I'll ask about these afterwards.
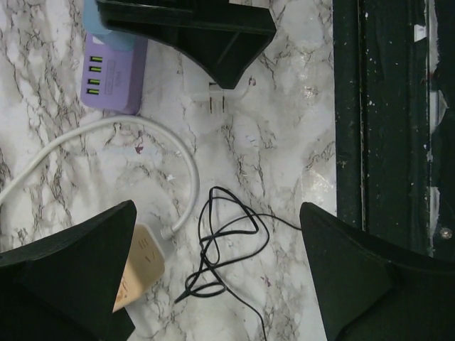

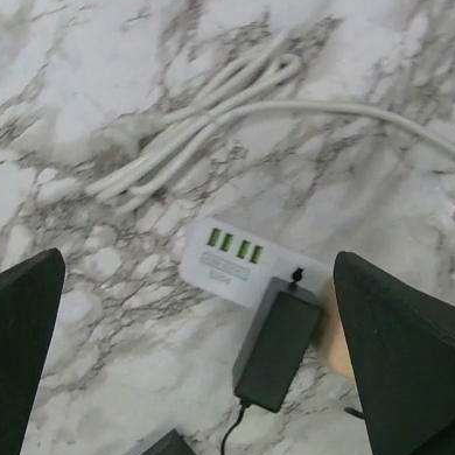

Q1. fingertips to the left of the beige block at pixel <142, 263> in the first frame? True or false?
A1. False.

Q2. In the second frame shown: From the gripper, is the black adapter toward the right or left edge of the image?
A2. right

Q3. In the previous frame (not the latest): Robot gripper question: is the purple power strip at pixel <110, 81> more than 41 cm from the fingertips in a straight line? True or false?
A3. False.

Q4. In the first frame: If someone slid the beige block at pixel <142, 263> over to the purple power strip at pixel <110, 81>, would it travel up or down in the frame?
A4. up

